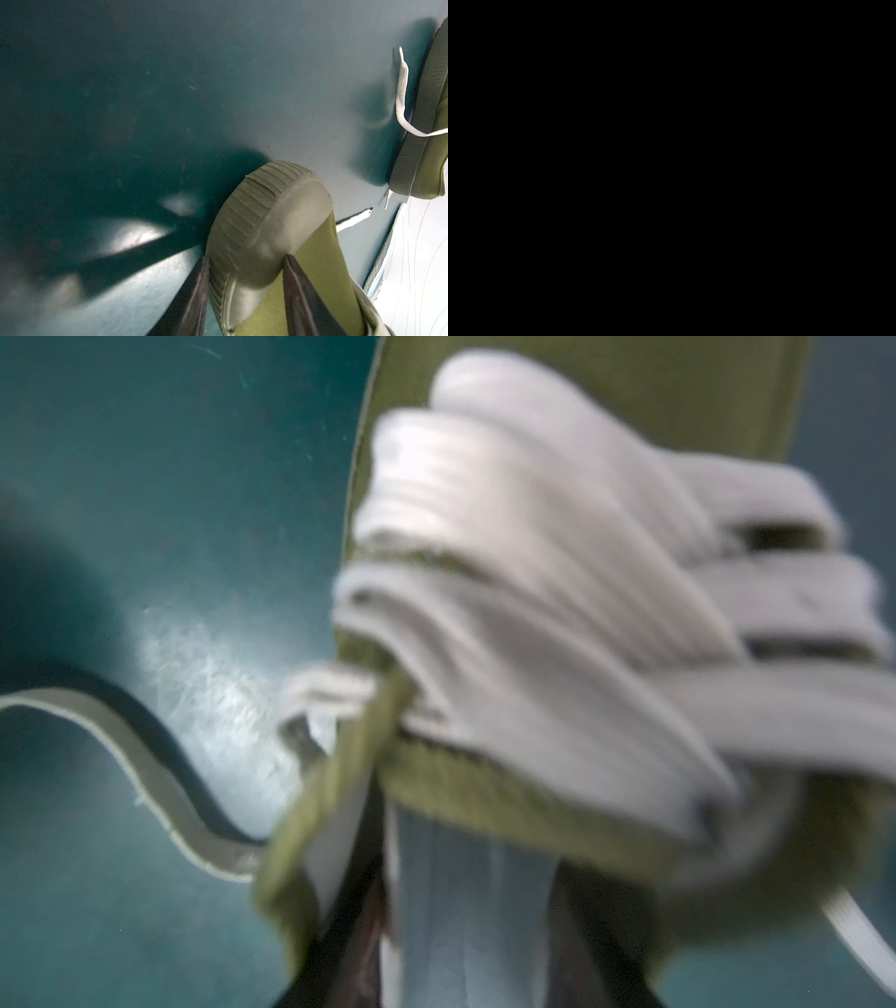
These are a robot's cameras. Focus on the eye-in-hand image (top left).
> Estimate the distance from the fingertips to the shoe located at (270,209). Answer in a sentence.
Distance from the claw tips to the shoe located at (270,209) is estimated at 3.6 centimetres.
